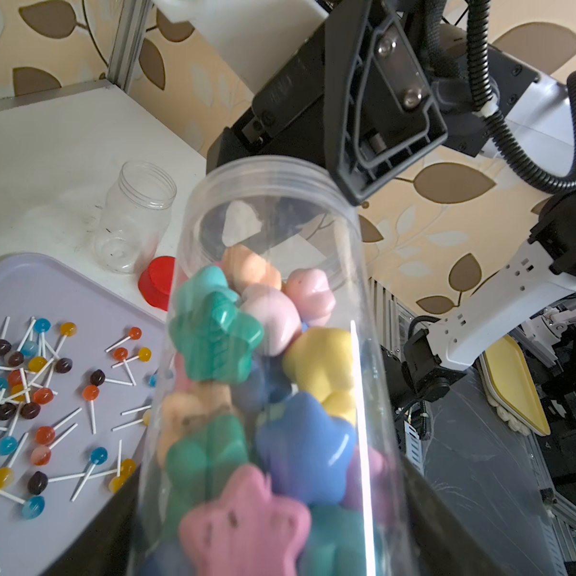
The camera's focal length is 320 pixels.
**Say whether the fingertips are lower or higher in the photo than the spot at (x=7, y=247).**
lower

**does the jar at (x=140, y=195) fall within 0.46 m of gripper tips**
yes

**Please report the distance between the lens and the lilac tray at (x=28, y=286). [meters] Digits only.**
0.352

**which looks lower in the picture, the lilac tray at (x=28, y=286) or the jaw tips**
the jaw tips

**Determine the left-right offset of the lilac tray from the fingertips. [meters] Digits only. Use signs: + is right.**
-0.274

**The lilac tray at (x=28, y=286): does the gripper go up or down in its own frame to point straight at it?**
down

